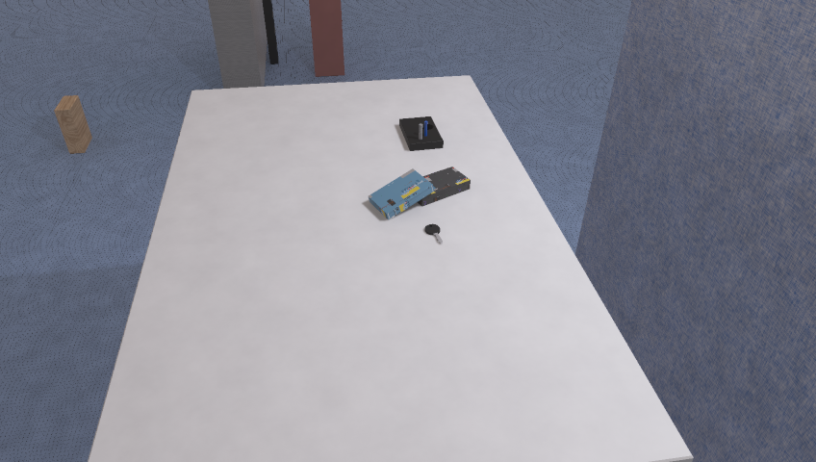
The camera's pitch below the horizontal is 37 degrees.
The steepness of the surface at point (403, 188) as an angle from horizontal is 15 degrees.
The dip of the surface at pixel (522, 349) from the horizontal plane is 0 degrees.
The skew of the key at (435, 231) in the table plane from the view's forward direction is 20 degrees.
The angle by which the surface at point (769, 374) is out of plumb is 0 degrees.
